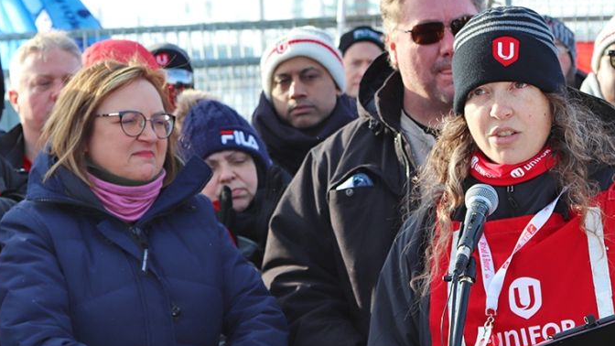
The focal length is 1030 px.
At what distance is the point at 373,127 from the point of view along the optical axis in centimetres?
422

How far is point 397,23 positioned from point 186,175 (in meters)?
1.07

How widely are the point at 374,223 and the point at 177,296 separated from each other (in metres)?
0.81

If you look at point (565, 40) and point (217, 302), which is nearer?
point (217, 302)

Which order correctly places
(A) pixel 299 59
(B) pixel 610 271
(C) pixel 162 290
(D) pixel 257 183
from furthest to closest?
(A) pixel 299 59, (D) pixel 257 183, (C) pixel 162 290, (B) pixel 610 271

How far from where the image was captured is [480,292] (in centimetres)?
318

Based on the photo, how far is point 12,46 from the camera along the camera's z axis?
896cm

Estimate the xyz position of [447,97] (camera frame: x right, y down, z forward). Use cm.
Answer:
(56, -30, 409)

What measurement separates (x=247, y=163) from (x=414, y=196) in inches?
62.9

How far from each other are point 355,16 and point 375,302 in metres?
6.61

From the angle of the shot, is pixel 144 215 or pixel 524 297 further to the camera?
pixel 144 215

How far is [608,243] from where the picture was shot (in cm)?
312

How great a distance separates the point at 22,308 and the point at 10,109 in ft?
19.7

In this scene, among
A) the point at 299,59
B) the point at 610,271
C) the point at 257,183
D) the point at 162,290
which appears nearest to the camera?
the point at 610,271

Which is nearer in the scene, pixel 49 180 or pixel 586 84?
pixel 49 180

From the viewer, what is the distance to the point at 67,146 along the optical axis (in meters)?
3.96

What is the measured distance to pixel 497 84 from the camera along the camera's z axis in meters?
3.29

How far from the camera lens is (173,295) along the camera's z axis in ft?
12.5

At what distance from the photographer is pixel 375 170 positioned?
4.02 m

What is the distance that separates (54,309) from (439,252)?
1.36 metres

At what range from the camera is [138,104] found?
13.2 feet

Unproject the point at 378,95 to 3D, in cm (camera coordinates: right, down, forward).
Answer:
(29, -32, 420)

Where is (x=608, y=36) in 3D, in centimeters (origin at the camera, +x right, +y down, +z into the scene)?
(148, -68, 508)
